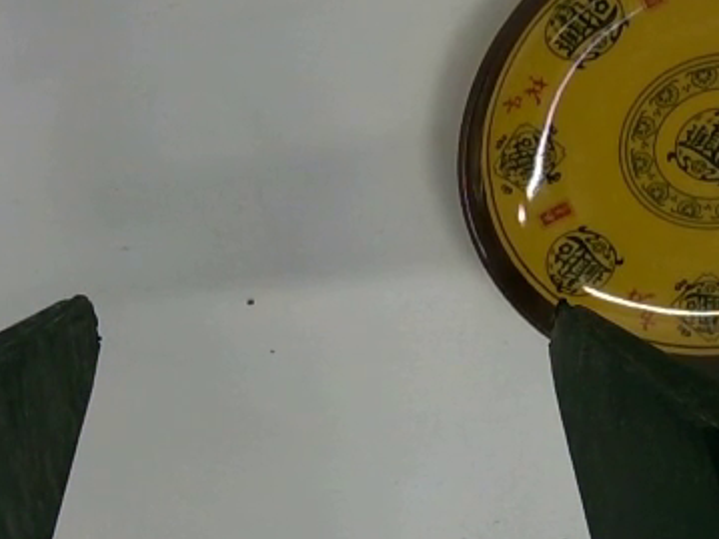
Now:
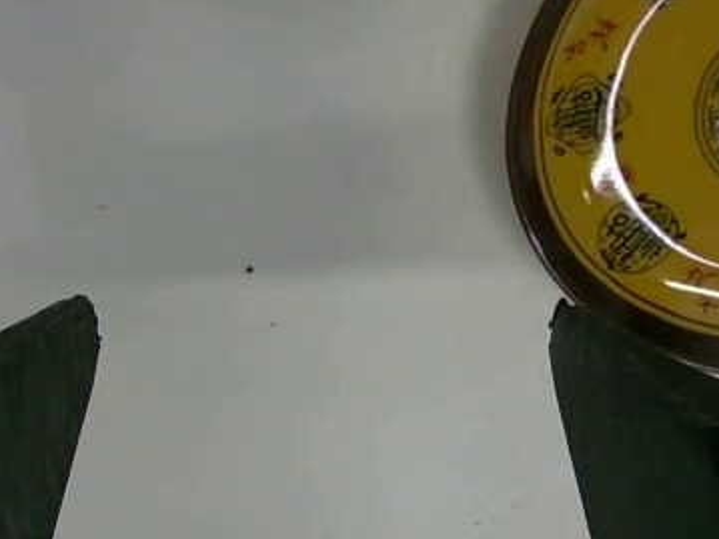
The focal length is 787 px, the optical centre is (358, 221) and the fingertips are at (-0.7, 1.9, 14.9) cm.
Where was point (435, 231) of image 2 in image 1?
[406, 261]
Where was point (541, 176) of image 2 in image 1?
[492, 211]
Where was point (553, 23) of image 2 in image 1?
[492, 79]
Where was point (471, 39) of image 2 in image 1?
[428, 95]
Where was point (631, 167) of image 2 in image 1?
[570, 203]
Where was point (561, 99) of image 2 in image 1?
[505, 145]
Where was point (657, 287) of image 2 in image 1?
[602, 307]
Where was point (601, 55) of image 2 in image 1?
[536, 108]
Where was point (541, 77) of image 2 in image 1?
[485, 125]
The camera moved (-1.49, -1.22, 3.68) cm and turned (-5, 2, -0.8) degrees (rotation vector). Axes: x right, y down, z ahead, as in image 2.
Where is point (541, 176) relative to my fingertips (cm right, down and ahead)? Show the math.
In image 1: (492, 211)
Lens distortion: small
Without the rotation = (492, 211) rotated by (5, -2, 0.8) degrees = (465, 144)
Parallax in x = 465 - 541 = -76 px
Pixels from centre = 465 - 358 = 107 px
Depth = (focal length × move right - pixels from centre × move ahead) / parallax = (787 × (-1.49) - 107 × 3.68) / (-76) = (-1172.63 - 393.76) / (-76) = -1566.39 / (-76) = 20.6 cm
Right of the camera = (x - centre x) × depth / focal length = (541 - 358) × 20.6 / 787 = 4.8 cm
Down from the camera = (y - centre y) × depth / focal length = (176 - 221) × 20.6 / 787 = -1.2 cm
Offset = (right, down, depth) - fingertips = (4.8, -1.2, 20.6) - (-0.7, 1.9, 14.9) = (5.5, -3.1, 5.7) cm
Would closing now pinch that exact spot? no
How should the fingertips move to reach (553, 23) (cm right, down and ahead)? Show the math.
In image 1: (492, 79)
Lens distortion: small
Without the rotation = (492, 79) rotated by (5, -2, 0.8) degrees = (469, 9)
Parallax in x = 469 - 553 = -84 px
Pixels from centre = 469 - 358 = 111 px
Depth = (focal length × move right - pixels from centre × move ahead) / parallax = (787 × (-1.49) - 111 × 3.68) / (-84) = (-1172.63 - 408.48) / (-84) = -1581.11 / (-84) = 18.8 cm
Right of the camera = (x - centre x) × depth / focal length = (553 - 358) × 18.8 / 787 = 4.7 cm
Down from the camera = (y - centre y) × depth / focal length = (23 - 221) × 18.8 / 787 = -4.7 cm
Offset = (right, down, depth) - fingertips = (4.7, -4.7, 18.8) - (-0.7, 1.9, 14.9) = (5.4, -6.6, 3.9) cm
Would closing now pinch that exact spot? no
